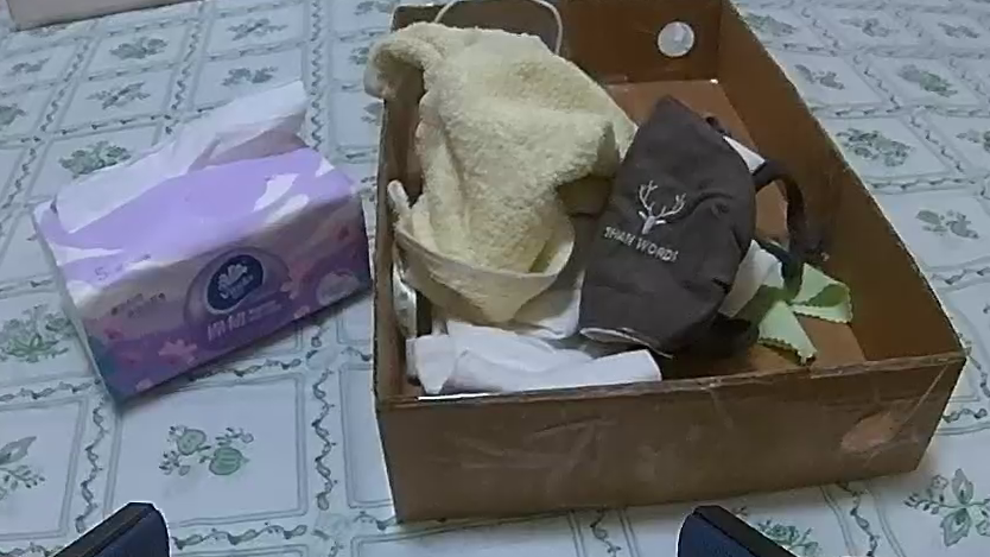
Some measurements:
- true distance the dark grey mask at (665, 232) to the yellow towel at (511, 160): 7cm.
- farther from camera (the green cloth vs the cardboard box): The green cloth.
- the purple tissue pack depth from viewpoint: 37cm.
